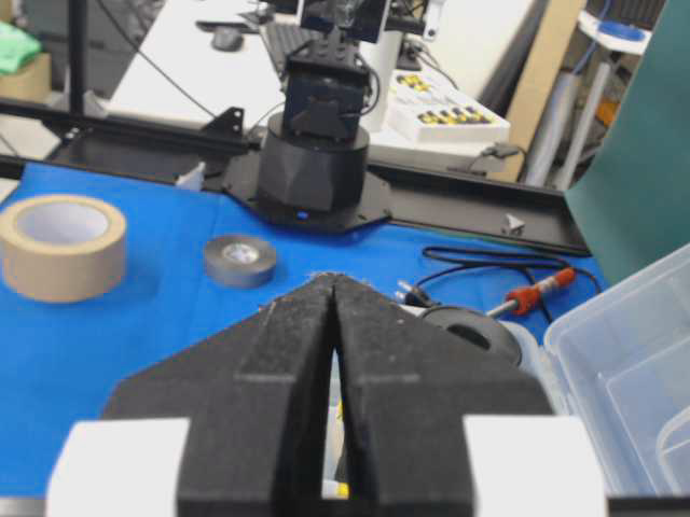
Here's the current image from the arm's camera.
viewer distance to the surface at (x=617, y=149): 71.7 centimeters
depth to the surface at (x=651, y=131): 65.4 centimeters
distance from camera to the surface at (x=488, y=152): 104.9 centimeters
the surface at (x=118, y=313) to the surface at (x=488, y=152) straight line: 64.5 centimeters
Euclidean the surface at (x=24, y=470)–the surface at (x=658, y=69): 61.6 centimeters
